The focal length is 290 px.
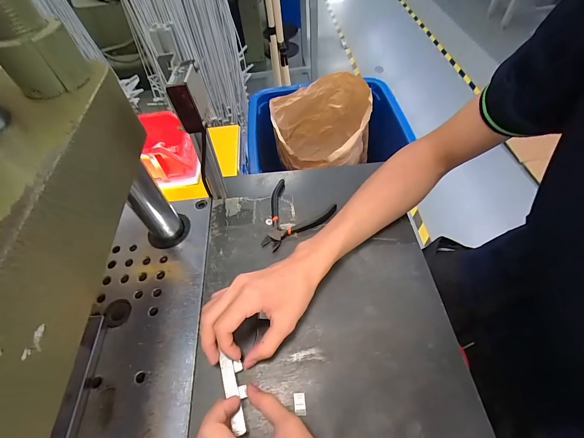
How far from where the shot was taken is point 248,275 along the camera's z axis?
31.7 cm

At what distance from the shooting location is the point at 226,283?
38.2cm

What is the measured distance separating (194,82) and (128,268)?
3.493 feet

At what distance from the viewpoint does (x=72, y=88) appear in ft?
0.774

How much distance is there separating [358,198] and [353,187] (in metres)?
0.127

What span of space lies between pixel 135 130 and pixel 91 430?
31.4 cm

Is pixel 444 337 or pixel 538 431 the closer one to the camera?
pixel 444 337

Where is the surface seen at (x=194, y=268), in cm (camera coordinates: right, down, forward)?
(-13.4, 6.8, 40.0)

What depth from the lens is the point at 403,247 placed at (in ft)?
1.332

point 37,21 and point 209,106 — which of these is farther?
point 209,106

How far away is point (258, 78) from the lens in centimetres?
232.7

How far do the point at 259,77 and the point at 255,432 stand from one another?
8.049ft

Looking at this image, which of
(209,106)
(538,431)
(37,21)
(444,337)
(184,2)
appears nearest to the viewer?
(37,21)

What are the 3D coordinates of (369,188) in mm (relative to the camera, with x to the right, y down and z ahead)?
(105, -41, 397)

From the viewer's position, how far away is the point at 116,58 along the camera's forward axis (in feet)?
7.066

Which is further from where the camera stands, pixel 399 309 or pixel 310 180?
pixel 310 180

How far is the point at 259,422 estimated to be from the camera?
11.64 inches

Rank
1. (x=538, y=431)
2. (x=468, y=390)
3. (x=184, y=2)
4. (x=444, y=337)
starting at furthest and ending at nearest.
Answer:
(x=184, y=2) → (x=538, y=431) → (x=444, y=337) → (x=468, y=390)

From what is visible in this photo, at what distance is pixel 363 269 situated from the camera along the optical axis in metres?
0.389

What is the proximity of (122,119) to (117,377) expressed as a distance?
282 mm

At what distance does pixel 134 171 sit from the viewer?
1.129ft

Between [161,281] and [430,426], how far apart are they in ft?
1.155

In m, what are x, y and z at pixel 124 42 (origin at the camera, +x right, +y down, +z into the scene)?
(-1.298, -1.365, 2.250)
